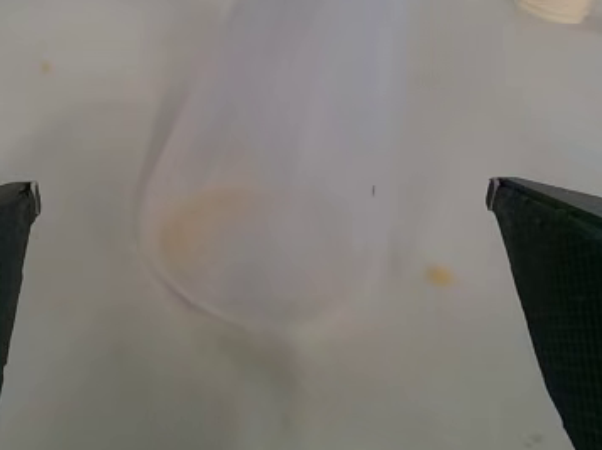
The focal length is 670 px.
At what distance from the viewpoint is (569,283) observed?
8.6 centimetres

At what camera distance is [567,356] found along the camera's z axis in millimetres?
86

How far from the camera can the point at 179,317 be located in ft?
0.696

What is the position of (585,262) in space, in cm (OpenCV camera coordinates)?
(3.3, 0.4, 8.2)

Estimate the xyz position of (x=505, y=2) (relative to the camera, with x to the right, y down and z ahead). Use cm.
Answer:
(17.9, -19.6, 58.8)

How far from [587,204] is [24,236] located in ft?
0.251

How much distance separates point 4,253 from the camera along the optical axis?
0.278ft

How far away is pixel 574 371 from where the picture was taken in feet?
0.278

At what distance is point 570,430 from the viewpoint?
86 mm

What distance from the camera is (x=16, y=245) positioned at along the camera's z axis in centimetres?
9.0

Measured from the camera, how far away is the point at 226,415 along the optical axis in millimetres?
187

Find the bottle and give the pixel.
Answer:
(280, 140)
